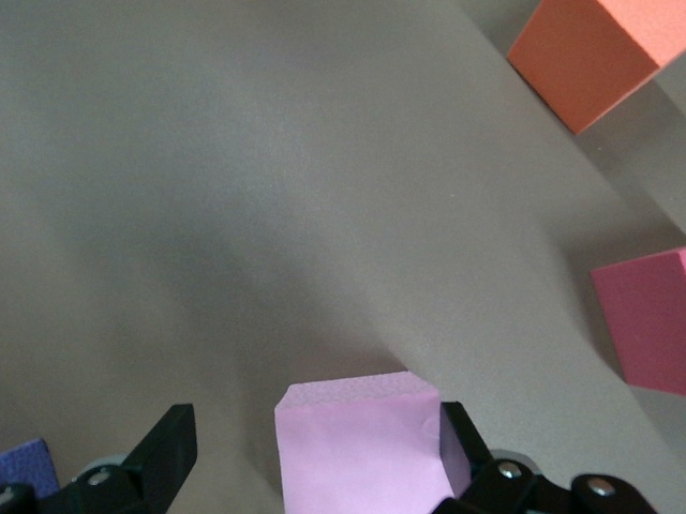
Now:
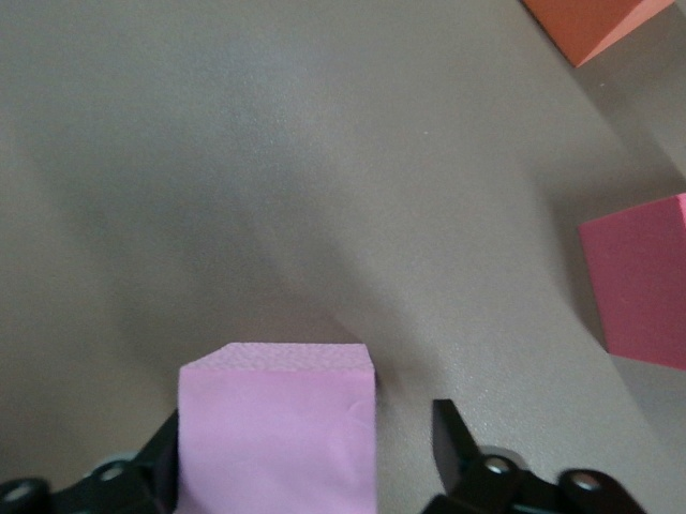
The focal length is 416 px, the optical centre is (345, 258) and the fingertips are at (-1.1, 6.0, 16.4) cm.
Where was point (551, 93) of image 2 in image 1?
[556, 157]
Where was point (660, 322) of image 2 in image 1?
[672, 357]
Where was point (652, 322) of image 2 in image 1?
[664, 357]
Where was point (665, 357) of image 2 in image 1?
[679, 387]
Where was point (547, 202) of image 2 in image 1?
[561, 252]
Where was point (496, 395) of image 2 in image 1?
[531, 427]
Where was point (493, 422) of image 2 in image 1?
[529, 451]
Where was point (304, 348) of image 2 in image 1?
[360, 381]
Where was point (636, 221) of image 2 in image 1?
[641, 269]
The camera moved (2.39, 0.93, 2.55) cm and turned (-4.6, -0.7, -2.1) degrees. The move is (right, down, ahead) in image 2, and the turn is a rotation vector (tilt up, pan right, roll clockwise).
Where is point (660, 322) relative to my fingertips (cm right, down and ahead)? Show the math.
In image 1: (672, 357)
Lens distortion: small, but there's too little parallax to triangulate reliably
Depth by eye ≈ 14.7 cm
Right of the camera ≈ 11.3 cm
Down from the camera ≈ 2.3 cm
From the fingertips = (right, down, depth) - fingertips = (11.3, 2.3, 14.7) - (-1.1, 6.0, 16.4) = (12.4, -3.7, -1.7) cm
Between the fingers? no
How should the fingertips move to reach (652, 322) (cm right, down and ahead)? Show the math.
In image 1: (664, 357)
Lens distortion: small
Corrected for the turn = (664, 357) rotated by (4.6, 0.7, 2.1) degrees = (663, 335)
Disparity in y = 335 - 322 = 13 px
Pixels from centre = 335 - 258 = 77 px
Depth = (focal length × move down - pixels from centre × move ahead) / disparity = (416 × 0.93 - 77 × 2.55) / 13 = (386.88 - 196.35) / 13 = 190.53 / 13 = 14.7 cm
Right of the camera ≈ 11.0 cm
Down from the camera ≈ 2.3 cm
From the fingertips = (right, down, depth) - fingertips = (11.0, 2.3, 14.7) - (-1.1, 6.0, 16.4) = (12.1, -3.7, -1.7) cm
Between the fingers? no
